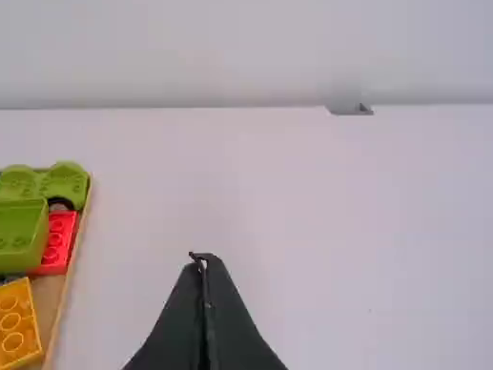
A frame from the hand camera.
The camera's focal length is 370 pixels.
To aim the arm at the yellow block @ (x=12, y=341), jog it 4.9 inches to the left and 5.9 inches down.
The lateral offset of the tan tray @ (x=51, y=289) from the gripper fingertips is 4.8 inches to the left.
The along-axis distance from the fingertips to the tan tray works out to 5.7 inches.
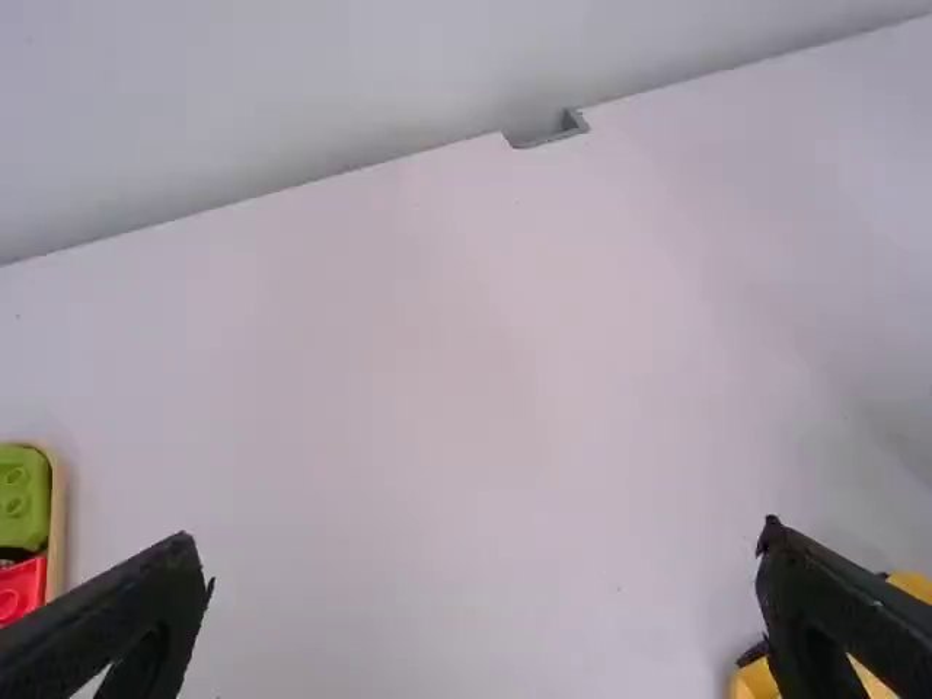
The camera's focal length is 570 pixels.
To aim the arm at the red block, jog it 8.1 inches to the left and 5.1 inches down.
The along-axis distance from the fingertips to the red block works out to 4.5 inches.
